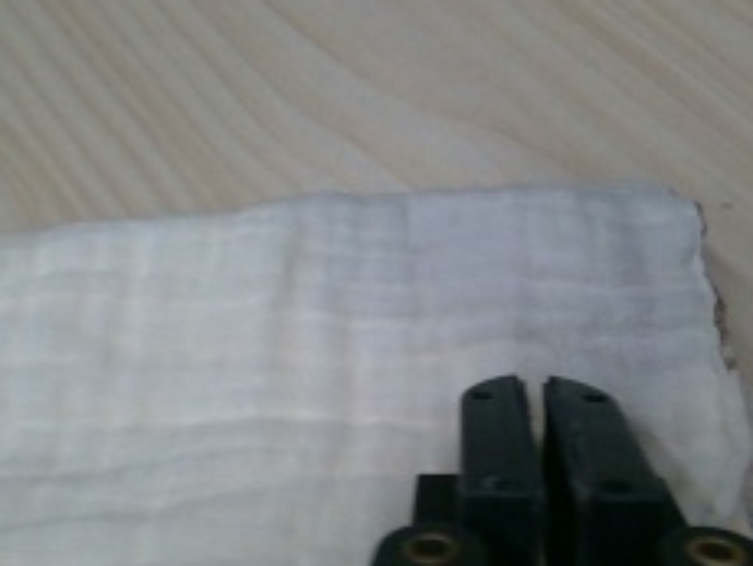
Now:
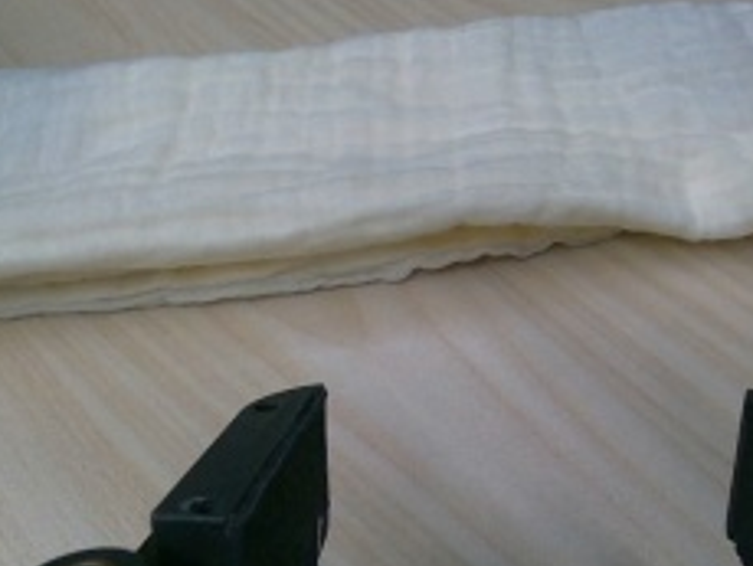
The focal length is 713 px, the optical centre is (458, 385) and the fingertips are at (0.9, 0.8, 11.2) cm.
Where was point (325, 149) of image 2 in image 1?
out of view
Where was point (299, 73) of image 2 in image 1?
out of view
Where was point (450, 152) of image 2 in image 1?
[156, 470]
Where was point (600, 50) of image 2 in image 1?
[429, 267]
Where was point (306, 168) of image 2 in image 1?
out of view
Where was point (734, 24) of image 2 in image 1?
[634, 248]
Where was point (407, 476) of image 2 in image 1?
out of view
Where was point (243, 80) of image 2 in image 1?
out of view
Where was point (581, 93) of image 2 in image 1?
[387, 342]
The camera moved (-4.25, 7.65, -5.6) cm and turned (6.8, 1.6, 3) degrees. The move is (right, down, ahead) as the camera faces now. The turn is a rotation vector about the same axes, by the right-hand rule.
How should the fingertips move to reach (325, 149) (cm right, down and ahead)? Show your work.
Match in image 1: out of view, so can't triangulate
Estimated depth ~ 15.8 cm
Right of the camera = (x - centre x) * depth / focal length = (325 - 458) * 15.8 / 713 = -2.9 cm
Down from the camera = (y - centre y) * depth / focal length = (149 - 385) * 15.8 / 713 = -5.2 cm
From the fingertips = (right, down, depth) - fingertips = (-2.9, -5.2, 15.8) - (0.9, 0.8, 11.2) = (-3.8, -6.0, 4.6) cm
Between the fingers? no
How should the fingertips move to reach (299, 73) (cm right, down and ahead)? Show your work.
Match in image 1: out of view, so can't triangulate
Estimated depth ~ 16.8 cm
Right of the camera = (x - centre x) * depth / focal length = (299 - 458) * 16.8 / 713 = -3.7 cm
Down from the camera = (y - centre y) * depth / focal length = (73 - 385) * 16.8 / 713 = -7.4 cm
From the fingertips = (right, down, depth) - fingertips = (-3.7, -7.4, 16.8) - (0.9, 0.8, 11.2) = (-4.6, -8.2, 5.6) cm
Between the fingers? no
